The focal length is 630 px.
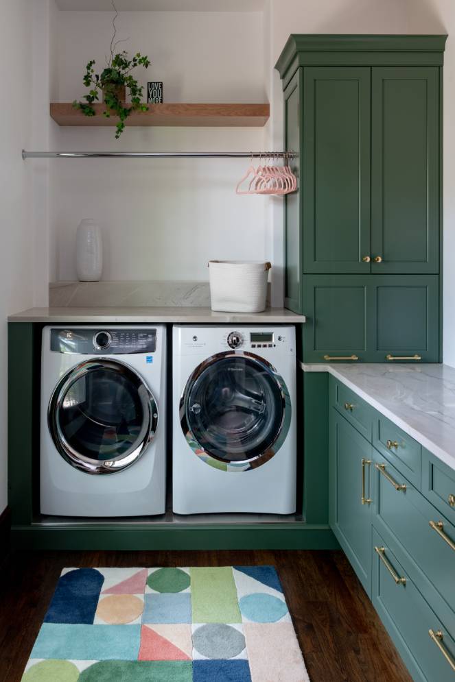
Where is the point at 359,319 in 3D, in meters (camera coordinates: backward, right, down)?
(-2.88, 0.60, -0.10)

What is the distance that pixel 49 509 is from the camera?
9.52 ft

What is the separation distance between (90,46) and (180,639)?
3064mm

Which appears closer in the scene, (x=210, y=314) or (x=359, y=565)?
(x=359, y=565)

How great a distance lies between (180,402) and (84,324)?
567mm

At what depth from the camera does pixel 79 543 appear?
2881mm

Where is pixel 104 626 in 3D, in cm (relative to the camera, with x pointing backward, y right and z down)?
(-224, -44, 101)

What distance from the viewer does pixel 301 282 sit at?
9.37 ft

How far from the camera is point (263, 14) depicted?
3.53 metres

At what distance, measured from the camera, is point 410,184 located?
111 inches

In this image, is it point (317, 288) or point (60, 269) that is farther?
point (60, 269)

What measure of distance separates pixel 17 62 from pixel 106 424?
1.77 m

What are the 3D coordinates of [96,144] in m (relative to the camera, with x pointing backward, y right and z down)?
(-3.56, -0.74, -1.11)

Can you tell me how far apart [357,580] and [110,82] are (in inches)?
105

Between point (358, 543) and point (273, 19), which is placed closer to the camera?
point (358, 543)

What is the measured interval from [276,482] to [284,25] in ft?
7.61

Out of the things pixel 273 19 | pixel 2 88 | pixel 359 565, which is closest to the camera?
pixel 359 565

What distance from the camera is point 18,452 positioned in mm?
2871

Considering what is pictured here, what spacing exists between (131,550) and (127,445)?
49 cm

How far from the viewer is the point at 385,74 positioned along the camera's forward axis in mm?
2779

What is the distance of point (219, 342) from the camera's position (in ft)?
9.34

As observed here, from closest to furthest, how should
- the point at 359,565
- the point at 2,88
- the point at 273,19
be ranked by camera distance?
the point at 359,565 < the point at 2,88 < the point at 273,19

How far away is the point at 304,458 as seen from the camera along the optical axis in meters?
2.89
